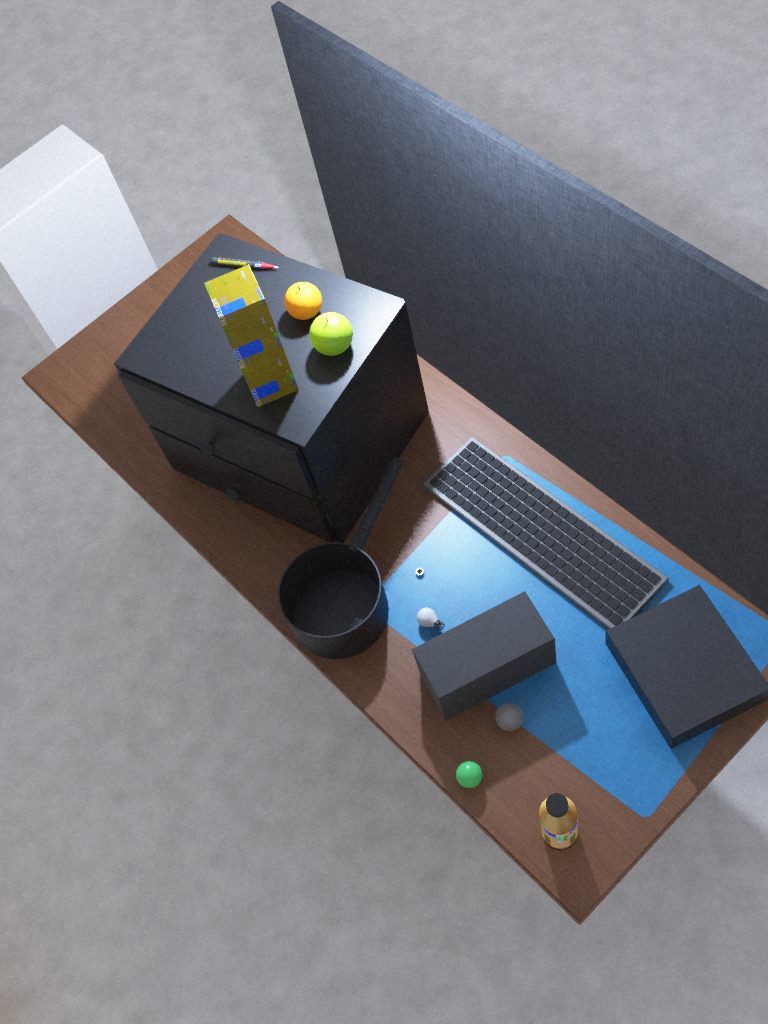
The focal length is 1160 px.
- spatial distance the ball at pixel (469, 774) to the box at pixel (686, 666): 37 cm.
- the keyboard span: 43 cm.
